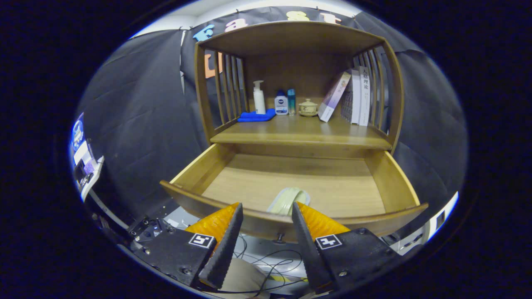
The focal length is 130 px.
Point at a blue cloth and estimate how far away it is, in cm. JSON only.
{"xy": [248, 117], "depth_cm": 52.6}
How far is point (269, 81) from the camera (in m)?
0.55
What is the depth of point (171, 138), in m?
0.84
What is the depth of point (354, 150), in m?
0.38
